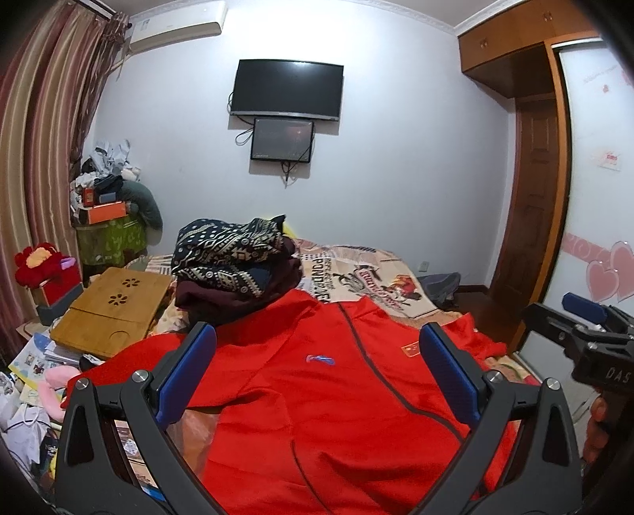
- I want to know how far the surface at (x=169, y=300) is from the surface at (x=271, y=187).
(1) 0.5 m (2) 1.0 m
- (2) 1.0 m
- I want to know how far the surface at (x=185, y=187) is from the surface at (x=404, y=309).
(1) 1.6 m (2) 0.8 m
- (1) 1.6 m
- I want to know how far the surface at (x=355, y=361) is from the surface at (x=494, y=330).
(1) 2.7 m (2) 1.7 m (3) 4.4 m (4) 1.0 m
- (2) 1.7 m
